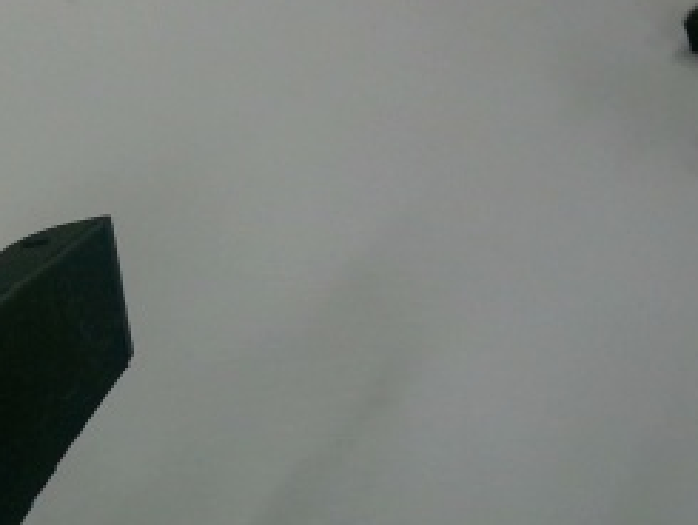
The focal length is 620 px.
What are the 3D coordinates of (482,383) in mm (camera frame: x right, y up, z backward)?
(45, -40, -204)

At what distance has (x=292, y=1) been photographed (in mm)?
296

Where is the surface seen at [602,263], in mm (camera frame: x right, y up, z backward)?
(97, -1, -231)

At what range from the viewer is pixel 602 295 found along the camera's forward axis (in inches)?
8.84

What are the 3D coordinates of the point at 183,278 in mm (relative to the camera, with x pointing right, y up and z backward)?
(-56, -5, -216)

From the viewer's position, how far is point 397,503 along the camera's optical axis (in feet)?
0.600

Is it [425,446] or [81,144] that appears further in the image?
[81,144]

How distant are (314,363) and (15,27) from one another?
0.200 metres

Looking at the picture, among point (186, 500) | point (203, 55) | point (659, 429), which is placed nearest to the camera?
point (186, 500)

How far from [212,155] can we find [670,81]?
8.59 inches

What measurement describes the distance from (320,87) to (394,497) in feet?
0.558

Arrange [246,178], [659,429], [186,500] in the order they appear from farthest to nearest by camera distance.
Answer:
1. [246,178]
2. [659,429]
3. [186,500]

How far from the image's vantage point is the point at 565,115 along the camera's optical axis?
270 mm

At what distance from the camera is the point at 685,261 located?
23.6 centimetres

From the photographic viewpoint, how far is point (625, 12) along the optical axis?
312mm

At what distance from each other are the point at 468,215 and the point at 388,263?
4.0cm

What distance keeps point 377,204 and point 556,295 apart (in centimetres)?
7.5

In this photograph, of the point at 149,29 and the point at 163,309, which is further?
the point at 149,29

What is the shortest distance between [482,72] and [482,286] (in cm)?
11.2

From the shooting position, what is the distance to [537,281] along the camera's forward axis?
226 millimetres

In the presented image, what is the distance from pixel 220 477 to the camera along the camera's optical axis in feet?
0.602

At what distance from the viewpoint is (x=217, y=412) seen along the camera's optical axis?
19.3 cm

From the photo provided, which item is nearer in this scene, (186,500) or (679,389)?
(186,500)
